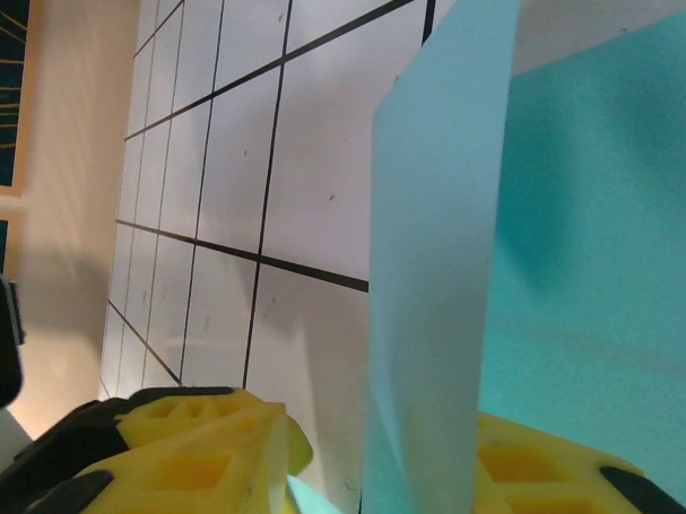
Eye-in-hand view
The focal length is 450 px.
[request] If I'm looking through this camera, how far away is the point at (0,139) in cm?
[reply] 54.7 centimetres.
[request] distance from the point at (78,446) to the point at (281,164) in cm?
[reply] 14.0 centimetres.
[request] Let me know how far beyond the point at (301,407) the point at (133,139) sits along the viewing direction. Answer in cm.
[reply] 31.7 centimetres.
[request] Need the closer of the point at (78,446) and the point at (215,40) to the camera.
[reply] The point at (78,446).
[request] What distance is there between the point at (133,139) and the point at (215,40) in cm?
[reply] 24.5 centimetres.
